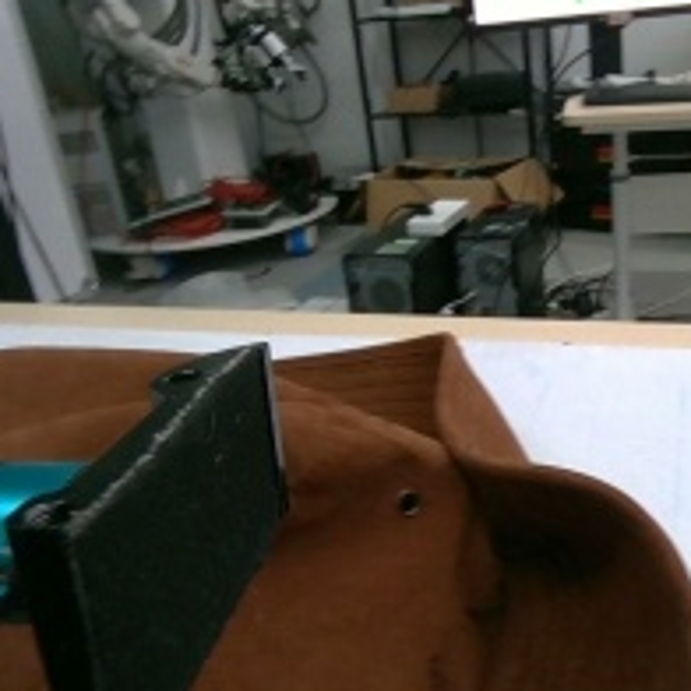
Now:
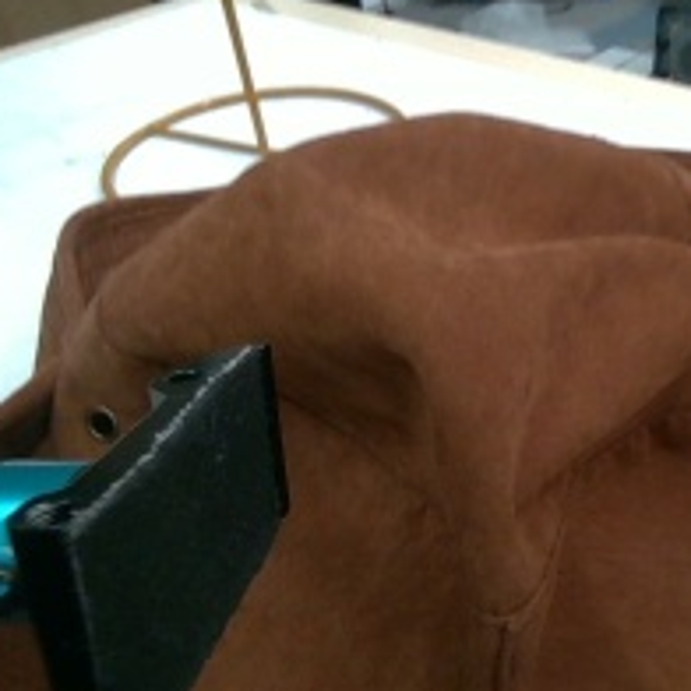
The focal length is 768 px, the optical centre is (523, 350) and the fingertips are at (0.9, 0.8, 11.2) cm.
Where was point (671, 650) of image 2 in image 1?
out of view
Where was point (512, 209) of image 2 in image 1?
[71, 410]
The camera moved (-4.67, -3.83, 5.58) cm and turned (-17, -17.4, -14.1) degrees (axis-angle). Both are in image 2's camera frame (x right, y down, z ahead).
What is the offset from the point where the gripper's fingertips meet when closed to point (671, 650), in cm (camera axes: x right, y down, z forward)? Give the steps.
In image 1: out of view, so can't triangulate
Depth ≈ 14.7 cm
Right of the camera = (x - centre x) · depth / focal length = (671 - 523) · 14.7 / 768 = 2.8 cm
Down from the camera = (y - centre y) · depth / focal length = (650 - 350) · 14.7 / 768 = 5.7 cm
Offset = (right, down, depth) - fingertips = (2.8, 5.7, 14.7) - (0.9, 0.8, 11.2) = (1.9, 4.9, 3.5) cm
If I closed now, would that point be between the fingertips? no
